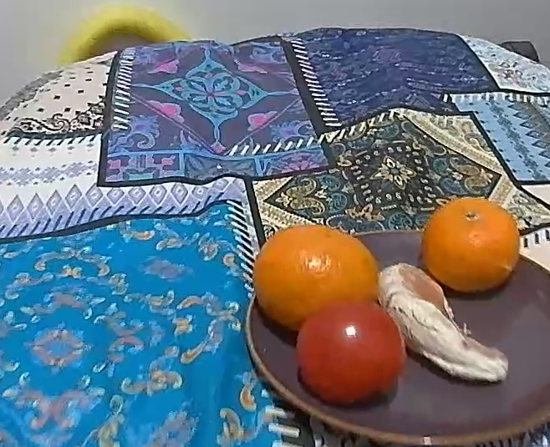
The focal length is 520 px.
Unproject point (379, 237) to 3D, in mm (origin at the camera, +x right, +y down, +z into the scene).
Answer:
(72, 9, 350)

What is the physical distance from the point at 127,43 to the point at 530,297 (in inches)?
44.89

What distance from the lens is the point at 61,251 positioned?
0.348 metres

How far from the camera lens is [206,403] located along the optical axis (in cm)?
23.5

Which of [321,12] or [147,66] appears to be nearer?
[147,66]

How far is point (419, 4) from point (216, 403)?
1.379 m

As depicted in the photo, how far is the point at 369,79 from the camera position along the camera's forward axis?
0.527 metres

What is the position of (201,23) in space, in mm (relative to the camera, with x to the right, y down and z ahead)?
(-186, -512, 1228)

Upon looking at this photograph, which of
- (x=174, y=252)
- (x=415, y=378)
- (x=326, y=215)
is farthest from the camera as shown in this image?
(x=326, y=215)

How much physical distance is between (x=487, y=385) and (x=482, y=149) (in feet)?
0.942

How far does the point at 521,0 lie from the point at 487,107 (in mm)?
1191

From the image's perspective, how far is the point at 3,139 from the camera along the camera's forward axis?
1.351ft

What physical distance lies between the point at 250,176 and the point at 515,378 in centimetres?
27.5

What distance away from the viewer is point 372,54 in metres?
0.563

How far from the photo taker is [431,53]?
0.559m

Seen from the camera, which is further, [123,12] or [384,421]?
[123,12]

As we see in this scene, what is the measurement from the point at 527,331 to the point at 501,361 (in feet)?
0.167

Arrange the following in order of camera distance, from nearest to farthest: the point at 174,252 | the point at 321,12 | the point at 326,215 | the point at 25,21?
the point at 174,252 → the point at 326,215 → the point at 25,21 → the point at 321,12

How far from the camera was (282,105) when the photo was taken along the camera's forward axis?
51.9 centimetres

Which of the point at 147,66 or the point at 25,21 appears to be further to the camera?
the point at 25,21

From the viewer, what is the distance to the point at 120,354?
0.263 meters

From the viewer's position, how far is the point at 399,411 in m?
0.218

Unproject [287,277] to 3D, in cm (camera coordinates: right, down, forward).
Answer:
(0.6, 2.7, 25.4)
